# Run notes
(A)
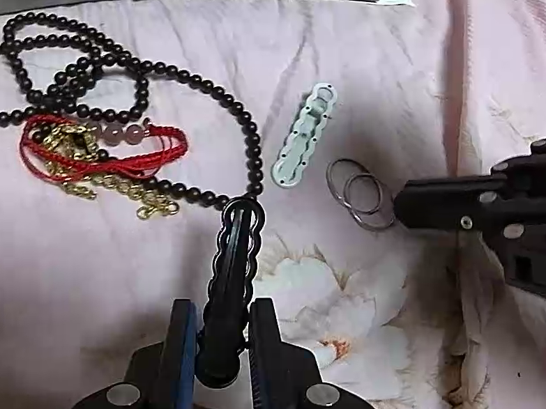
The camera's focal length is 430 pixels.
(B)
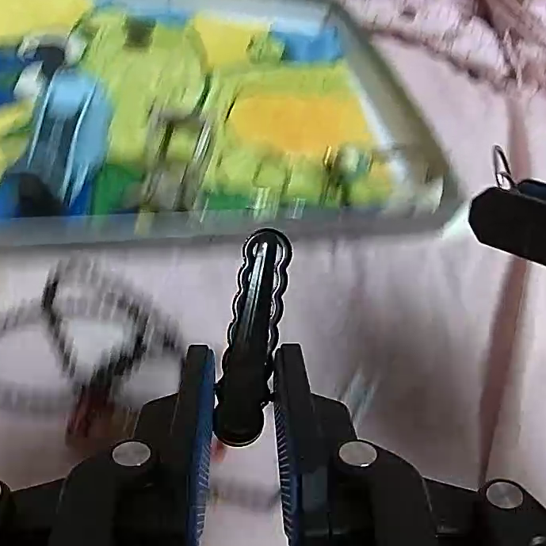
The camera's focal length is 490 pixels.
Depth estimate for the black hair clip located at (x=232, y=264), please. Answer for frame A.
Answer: Looks like 4.7 inches.
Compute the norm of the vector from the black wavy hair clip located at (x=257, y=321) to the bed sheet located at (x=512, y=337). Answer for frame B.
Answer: Roughly 8.7 inches.
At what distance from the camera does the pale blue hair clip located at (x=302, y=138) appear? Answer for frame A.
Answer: Depth: 7.5 inches.
